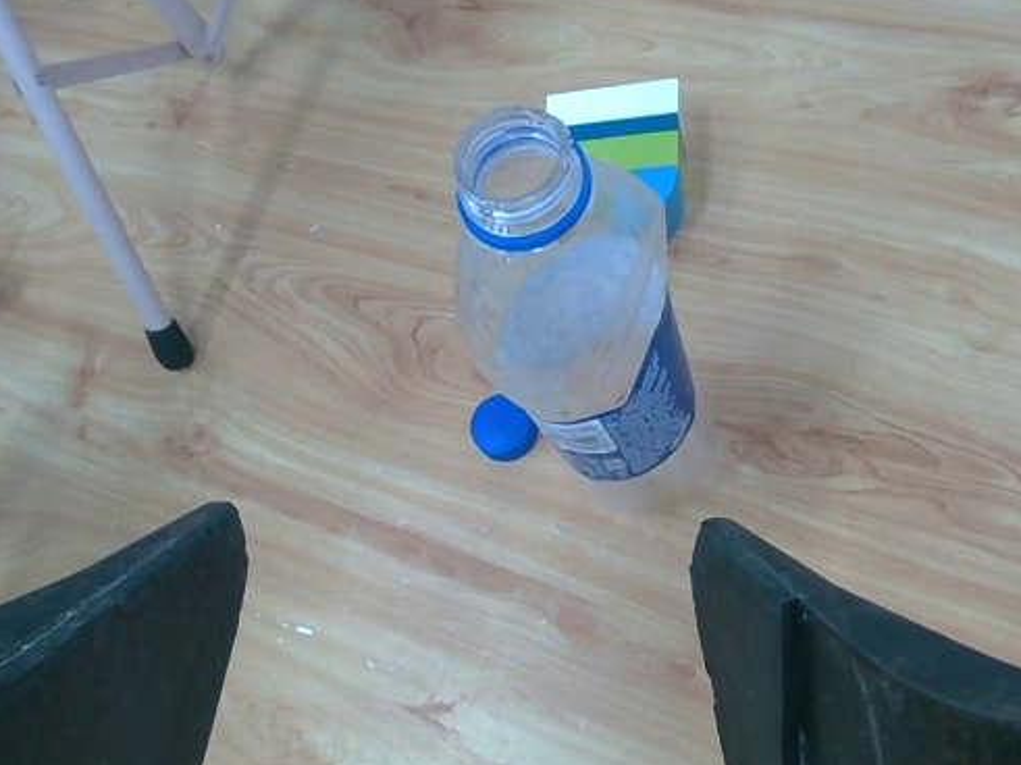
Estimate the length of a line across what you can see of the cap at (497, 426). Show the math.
Physical span ~ 3.1 cm
Opposite edges: (478, 407), (525, 454)
Span in pixels = sqrt((525 - 478)**2 + (454 - 407)**2) = 66 px
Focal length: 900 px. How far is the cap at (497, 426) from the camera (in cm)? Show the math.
Depth = focal length * physical span / span in pixels = 900 * 3.1 / 66 = 42.3 cm
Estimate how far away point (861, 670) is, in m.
0.08
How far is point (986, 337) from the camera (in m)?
0.37
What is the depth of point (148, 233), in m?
0.53
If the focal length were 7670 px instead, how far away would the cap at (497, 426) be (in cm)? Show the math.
Depth = focal length * physical span / span in pixels = 7670 * 3.1 / 66 = 360.3 cm
